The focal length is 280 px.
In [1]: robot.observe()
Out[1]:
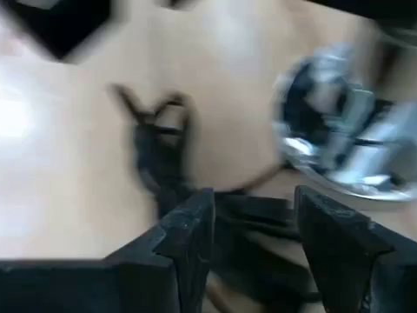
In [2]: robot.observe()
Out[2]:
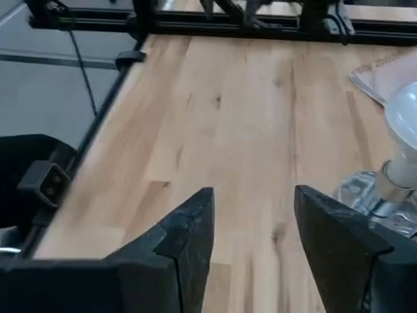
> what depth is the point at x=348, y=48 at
57.3 cm
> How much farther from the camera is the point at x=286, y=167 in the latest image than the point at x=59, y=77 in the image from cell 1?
17.6 cm
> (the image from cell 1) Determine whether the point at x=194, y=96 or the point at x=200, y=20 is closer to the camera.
The point at x=194, y=96
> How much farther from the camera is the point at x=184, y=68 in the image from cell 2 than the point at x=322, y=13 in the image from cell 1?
36.3 cm
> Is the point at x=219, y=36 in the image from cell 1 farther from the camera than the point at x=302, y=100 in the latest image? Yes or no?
No
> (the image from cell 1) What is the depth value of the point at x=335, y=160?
13.5 cm
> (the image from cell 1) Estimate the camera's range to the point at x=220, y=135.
17.2 cm
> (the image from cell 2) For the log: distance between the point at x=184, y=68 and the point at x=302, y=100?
23.6 cm
